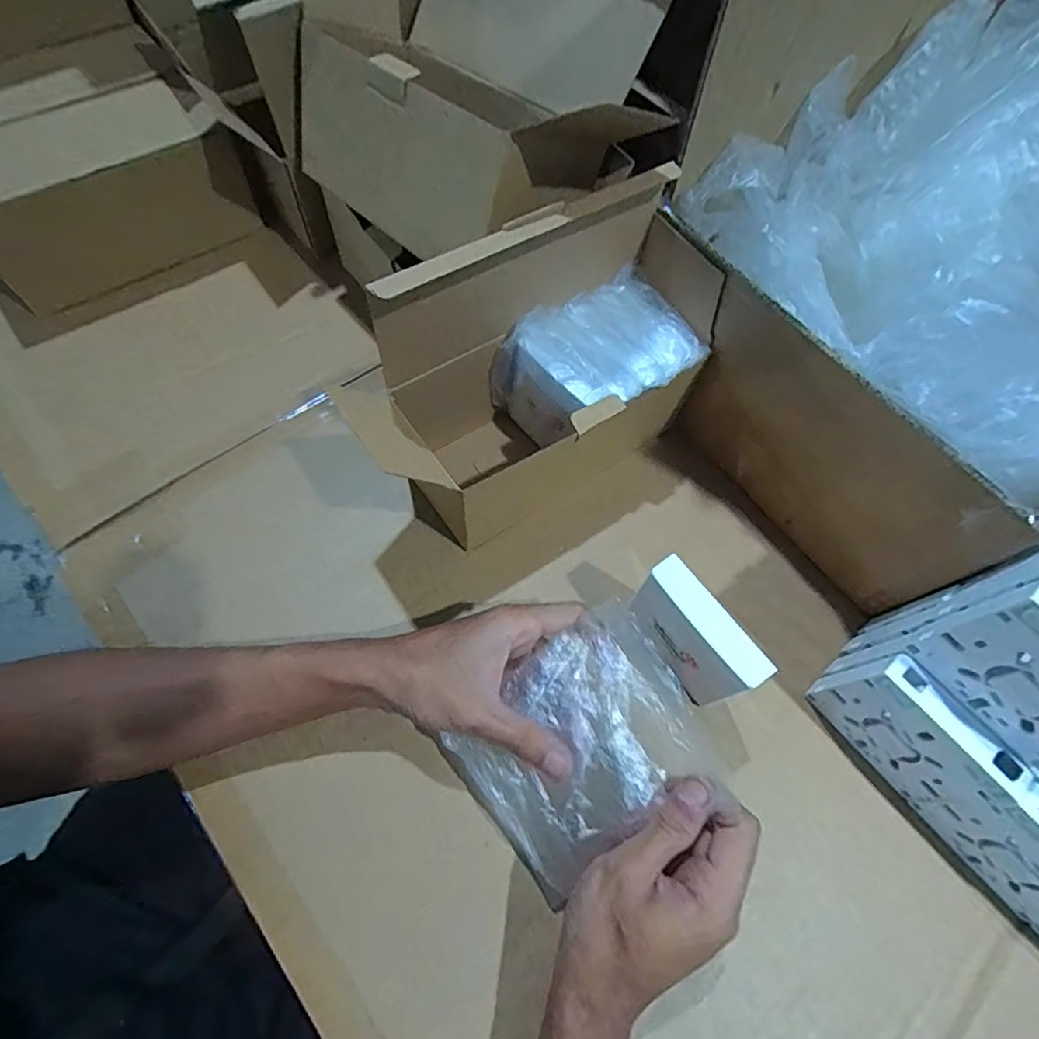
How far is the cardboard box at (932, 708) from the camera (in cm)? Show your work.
Opposite edges: (812, 686), (1038, 813)
Real span: about 16.1 cm
Apparent span = sqrt((1038 - 812)^2 + (813 - 686)^2) = 259 px
Focal length: about 560 px
Depth = focal length * real span / apparent span = 560 * 16.1 / 259 = 34.8 cm
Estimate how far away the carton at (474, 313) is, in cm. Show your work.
Opposite edges: (366, 449), (720, 270)
Real span: about 27.5 cm
Apparent span = sqrt((720 - 366)^2 + (449 - 270)^2) = 397 px
Depth = focal length * real span / apparent span = 560 * 27.5 / 397 = 38.8 cm
